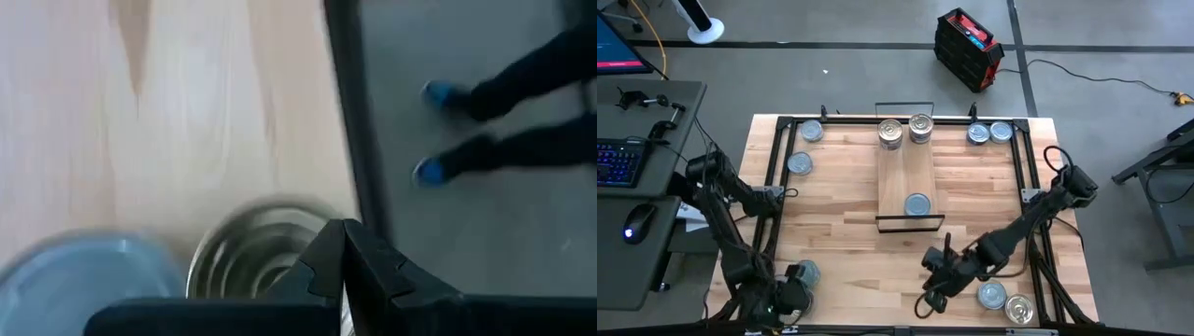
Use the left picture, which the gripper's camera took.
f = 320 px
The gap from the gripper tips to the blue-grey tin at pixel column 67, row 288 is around 123 millimetres.
